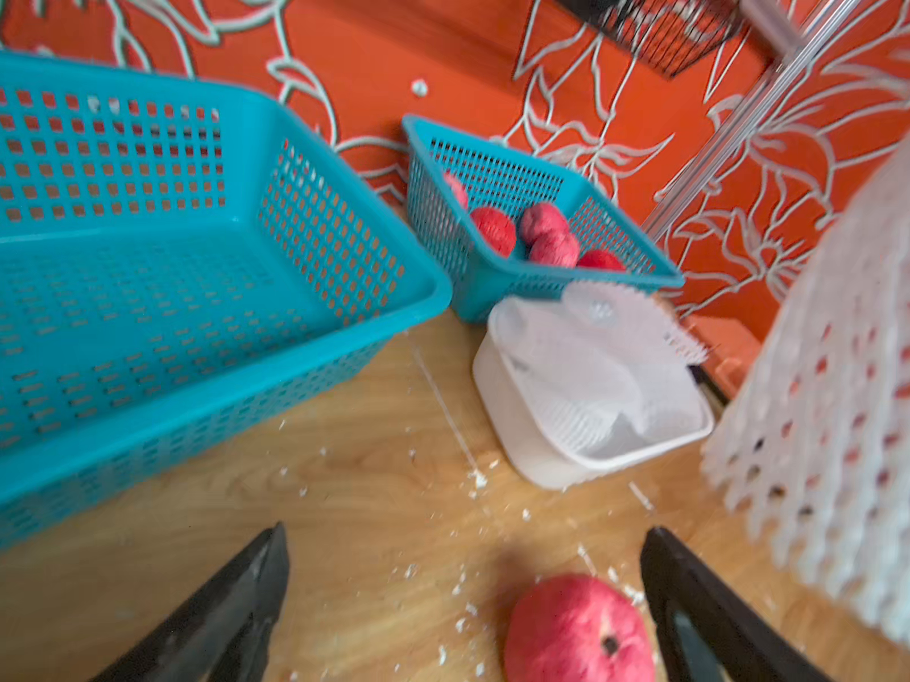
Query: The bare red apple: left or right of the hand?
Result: Right, judging by the image.
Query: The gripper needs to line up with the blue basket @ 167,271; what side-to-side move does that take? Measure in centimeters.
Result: My estimate is 23.4 cm to the left.
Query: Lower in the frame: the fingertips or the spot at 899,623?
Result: In the frame, the spot at 899,623 appears lower than the fingertips.
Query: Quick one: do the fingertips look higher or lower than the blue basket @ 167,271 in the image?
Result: The fingertips are lower in the image.
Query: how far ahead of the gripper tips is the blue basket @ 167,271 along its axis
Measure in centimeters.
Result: About 22.3 cm along the axis.
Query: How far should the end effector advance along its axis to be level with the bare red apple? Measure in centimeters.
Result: Around 4.2 cm forward.
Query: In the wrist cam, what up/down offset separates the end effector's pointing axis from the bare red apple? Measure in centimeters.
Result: Looks like 12.2 cm down.
